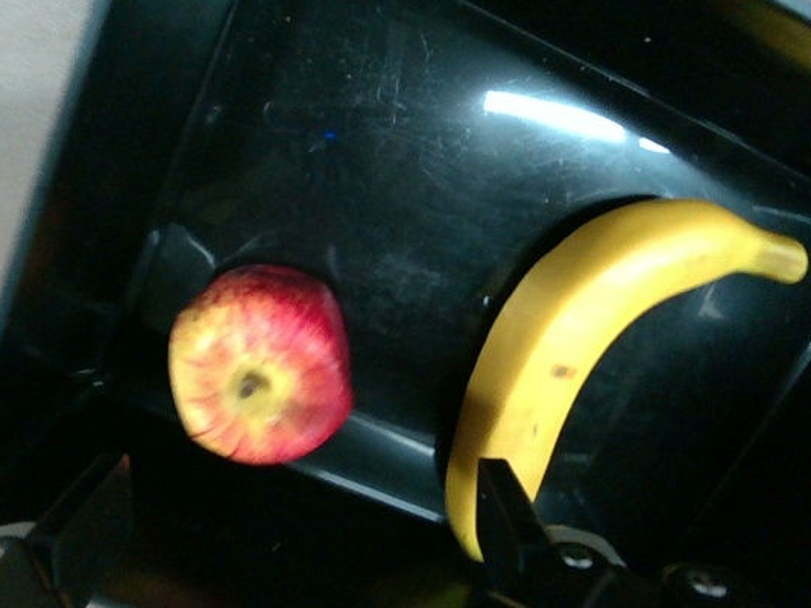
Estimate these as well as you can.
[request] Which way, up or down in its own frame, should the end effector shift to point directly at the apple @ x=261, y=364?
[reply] up
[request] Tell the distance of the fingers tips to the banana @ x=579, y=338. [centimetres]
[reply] roughly 12.5 cm
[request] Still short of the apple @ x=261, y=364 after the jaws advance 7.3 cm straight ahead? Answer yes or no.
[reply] no
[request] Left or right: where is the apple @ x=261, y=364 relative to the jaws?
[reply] left
